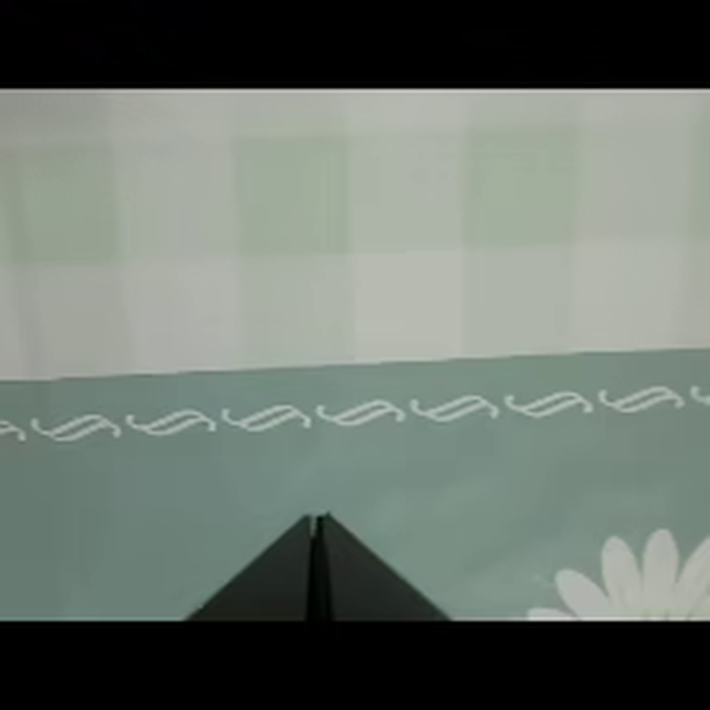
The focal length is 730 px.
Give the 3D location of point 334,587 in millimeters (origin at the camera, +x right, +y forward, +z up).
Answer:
(6, 153, -41)

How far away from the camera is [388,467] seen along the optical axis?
29.6 cm

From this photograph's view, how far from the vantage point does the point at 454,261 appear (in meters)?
0.277

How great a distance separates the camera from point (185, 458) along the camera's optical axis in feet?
0.957

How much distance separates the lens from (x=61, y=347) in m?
0.278

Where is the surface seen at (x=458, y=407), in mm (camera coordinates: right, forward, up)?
(60, 291, -5)

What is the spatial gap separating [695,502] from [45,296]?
0.274 meters

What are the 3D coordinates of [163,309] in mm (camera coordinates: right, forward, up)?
(-55, 277, 33)

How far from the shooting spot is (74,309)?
27.5cm

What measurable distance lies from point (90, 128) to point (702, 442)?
0.267 meters

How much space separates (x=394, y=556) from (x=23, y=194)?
0.202 m

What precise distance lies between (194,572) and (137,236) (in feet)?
0.454

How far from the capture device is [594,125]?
267 millimetres

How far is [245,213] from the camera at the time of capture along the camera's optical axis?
270mm

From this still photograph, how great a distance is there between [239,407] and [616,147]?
172mm

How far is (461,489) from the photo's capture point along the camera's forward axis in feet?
0.981

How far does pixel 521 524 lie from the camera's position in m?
0.304

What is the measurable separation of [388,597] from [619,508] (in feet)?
0.650
